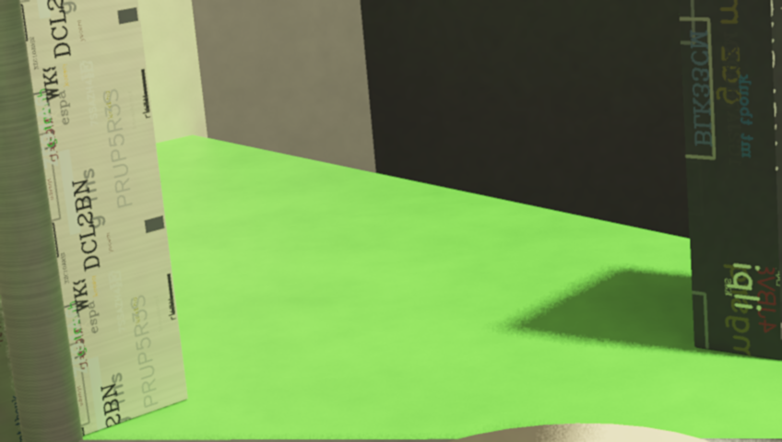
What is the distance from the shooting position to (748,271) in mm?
664

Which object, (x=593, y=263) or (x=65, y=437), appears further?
(x=593, y=263)

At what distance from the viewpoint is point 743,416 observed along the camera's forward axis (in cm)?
61.4

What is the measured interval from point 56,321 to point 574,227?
35.5 cm

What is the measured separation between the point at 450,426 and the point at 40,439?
0.15 m

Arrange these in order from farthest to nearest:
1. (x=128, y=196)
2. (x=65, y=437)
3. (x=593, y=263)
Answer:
(x=593, y=263), (x=128, y=196), (x=65, y=437)

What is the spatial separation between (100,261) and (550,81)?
56.6 centimetres

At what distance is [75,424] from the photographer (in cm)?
61.1

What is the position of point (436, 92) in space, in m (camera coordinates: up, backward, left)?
(0.095, -1.259, -0.034)

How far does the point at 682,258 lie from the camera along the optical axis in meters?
0.81

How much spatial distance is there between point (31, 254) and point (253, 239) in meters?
0.33

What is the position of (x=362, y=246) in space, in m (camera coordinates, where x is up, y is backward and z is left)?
(-0.013, -0.883, 0.015)

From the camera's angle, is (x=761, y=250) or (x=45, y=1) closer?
(x=45, y=1)

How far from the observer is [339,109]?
3.99 m

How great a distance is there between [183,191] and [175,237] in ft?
0.36

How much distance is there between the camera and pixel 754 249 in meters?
0.66

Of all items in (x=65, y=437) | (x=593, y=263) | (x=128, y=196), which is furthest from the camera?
(x=593, y=263)

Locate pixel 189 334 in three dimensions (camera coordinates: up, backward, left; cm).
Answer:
(-5.1, -76.4, 9.1)

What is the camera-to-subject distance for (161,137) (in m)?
1.20

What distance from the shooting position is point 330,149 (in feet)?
13.15

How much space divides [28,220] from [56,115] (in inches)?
2.17

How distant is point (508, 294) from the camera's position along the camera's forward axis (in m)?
0.78
